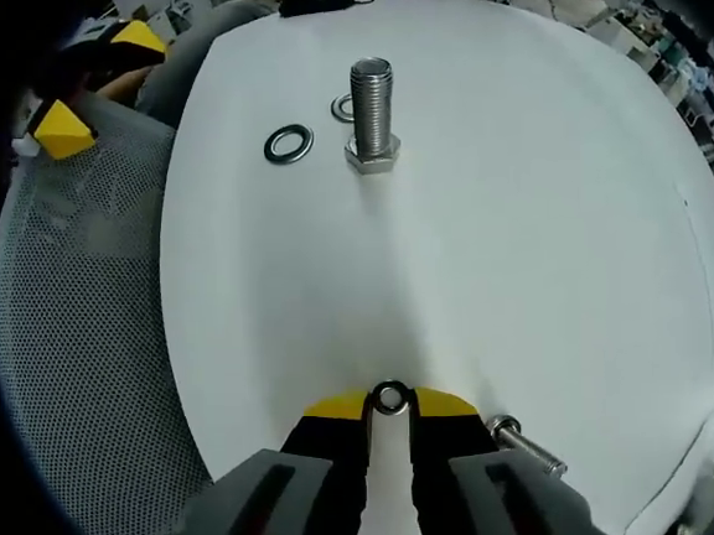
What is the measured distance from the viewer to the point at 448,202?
0.467ft

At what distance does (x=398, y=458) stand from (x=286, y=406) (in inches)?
2.58

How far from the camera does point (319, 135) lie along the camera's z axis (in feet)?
0.54

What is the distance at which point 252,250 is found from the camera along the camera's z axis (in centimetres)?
14.6

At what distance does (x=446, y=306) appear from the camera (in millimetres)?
128

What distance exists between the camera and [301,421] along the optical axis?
0.08 metres

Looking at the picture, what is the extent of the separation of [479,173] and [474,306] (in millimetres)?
84

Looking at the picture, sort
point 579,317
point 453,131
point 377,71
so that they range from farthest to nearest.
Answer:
1. point 453,131
2. point 579,317
3. point 377,71

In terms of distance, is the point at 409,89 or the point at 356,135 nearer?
the point at 356,135

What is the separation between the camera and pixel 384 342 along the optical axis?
12.7 centimetres

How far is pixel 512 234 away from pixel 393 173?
0.263 ft

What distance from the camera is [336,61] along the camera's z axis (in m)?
0.19

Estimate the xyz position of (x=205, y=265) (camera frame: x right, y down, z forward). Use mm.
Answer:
(-97, -2, 147)

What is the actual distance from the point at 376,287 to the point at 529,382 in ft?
0.34

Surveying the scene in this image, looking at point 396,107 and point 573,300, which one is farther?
point 396,107

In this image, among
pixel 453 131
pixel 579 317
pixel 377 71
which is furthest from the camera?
pixel 453 131

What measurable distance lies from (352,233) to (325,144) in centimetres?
6.9

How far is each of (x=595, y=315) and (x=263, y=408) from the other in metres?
0.21

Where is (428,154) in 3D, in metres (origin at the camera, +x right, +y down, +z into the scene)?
(0.044, -0.073, 0.152)

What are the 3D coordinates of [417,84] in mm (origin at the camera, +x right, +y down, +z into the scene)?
(45, -150, 171)

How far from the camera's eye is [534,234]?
0.13m

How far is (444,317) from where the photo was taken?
12.7 centimetres

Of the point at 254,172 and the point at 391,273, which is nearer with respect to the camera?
the point at 391,273
